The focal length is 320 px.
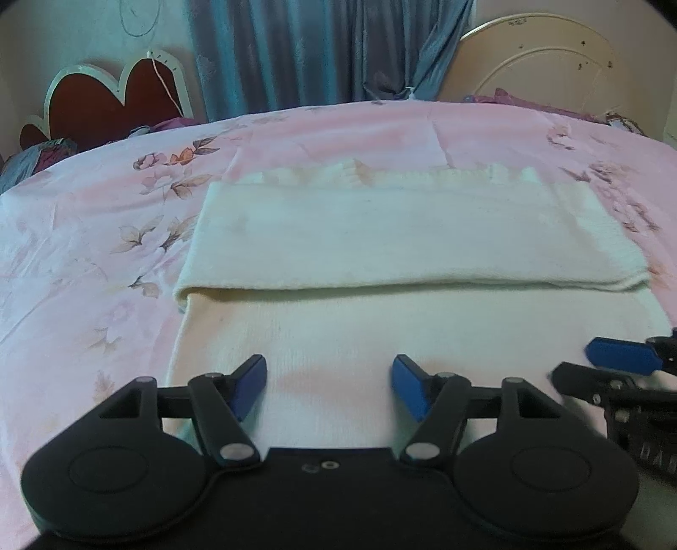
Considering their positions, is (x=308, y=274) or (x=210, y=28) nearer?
(x=308, y=274)

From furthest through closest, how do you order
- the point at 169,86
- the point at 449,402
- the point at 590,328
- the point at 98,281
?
the point at 169,86 > the point at 98,281 > the point at 590,328 > the point at 449,402

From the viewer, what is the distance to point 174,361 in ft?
0.529

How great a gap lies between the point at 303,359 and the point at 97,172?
446 mm

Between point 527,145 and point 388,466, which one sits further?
point 527,145

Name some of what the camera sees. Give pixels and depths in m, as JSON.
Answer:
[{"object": "pink bed", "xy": [85, 262], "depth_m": 0.240}]

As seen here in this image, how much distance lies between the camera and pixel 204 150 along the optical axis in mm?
347

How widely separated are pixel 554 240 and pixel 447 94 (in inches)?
57.41

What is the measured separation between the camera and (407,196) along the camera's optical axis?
253 millimetres

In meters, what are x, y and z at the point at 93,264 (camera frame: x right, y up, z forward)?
(-0.228, 0.022, 0.237)

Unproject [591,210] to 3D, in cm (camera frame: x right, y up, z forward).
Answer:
(26.7, 7.8, 23.4)

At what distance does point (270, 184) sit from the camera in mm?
278

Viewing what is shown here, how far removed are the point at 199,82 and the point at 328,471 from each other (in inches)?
65.69

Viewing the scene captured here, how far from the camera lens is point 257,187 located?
27.8 cm

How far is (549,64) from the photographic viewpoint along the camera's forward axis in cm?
104.9

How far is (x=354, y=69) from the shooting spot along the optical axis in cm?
118.3

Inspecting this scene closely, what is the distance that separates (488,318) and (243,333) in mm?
144

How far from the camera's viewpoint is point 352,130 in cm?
35.7
